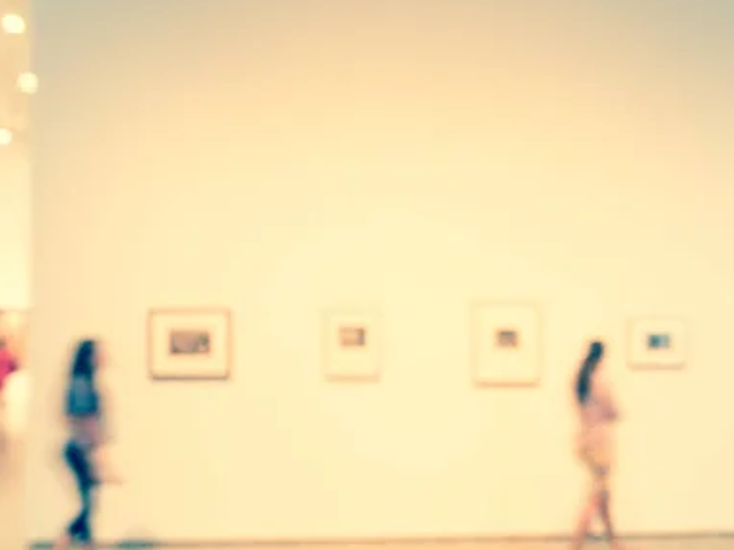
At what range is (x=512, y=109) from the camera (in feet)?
27.4

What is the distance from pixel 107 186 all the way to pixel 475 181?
3.95 m

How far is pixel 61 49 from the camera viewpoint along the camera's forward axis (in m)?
8.57

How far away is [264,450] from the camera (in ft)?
26.8

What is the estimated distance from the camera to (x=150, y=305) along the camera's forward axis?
8.34 m

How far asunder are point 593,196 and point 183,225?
4496 mm

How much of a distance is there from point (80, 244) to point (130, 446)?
221cm

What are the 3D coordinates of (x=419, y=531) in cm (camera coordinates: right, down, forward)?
(57, 278, 802)

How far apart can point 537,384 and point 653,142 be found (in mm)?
3012

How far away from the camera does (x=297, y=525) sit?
8.08m

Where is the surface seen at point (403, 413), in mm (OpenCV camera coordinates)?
(404, 1507, 8127)

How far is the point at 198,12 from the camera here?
28.2ft

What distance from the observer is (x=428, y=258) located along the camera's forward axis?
27.1 feet

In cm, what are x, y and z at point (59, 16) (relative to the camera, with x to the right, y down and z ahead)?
(-327, -275, 861)

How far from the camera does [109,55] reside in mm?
8578

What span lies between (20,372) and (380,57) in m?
18.9

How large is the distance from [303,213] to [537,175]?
2.61m

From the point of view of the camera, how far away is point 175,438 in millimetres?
8217
